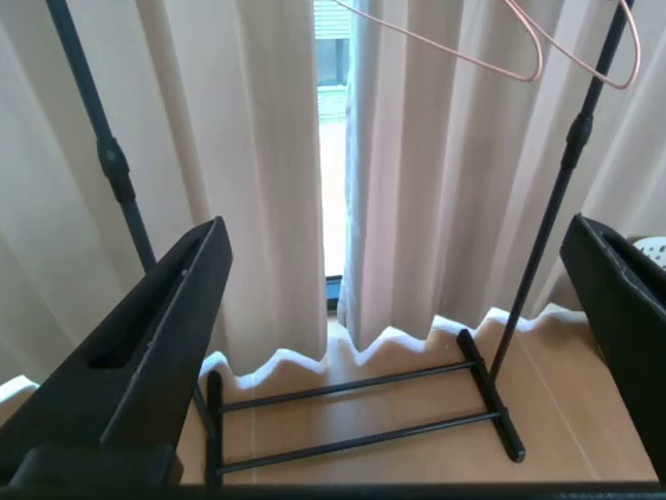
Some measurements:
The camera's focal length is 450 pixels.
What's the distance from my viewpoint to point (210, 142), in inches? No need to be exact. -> I'd say 34 in.
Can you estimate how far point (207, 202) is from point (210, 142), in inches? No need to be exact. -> The distance is about 5 in.
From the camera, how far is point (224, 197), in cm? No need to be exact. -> It's 95 cm away.
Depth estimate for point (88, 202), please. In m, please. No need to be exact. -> It's about 0.96 m away.
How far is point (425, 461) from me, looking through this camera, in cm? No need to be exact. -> That's 113 cm.
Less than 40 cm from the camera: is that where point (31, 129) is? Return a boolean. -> false
